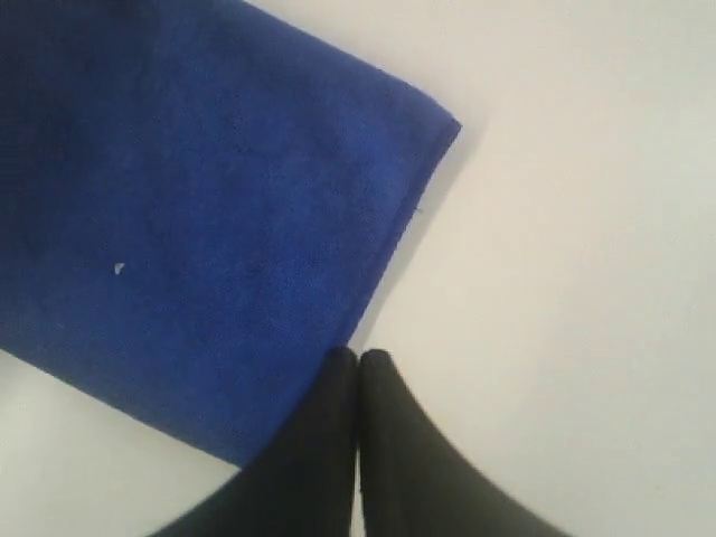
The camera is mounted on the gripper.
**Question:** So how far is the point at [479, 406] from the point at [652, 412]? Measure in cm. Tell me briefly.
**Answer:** Roughly 7.0 cm.

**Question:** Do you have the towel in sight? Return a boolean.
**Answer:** true

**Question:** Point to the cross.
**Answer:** I'd need a view that shows the cross, and this one doesn't.

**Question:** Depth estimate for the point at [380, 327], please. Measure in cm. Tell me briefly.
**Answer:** Around 23.7 cm.

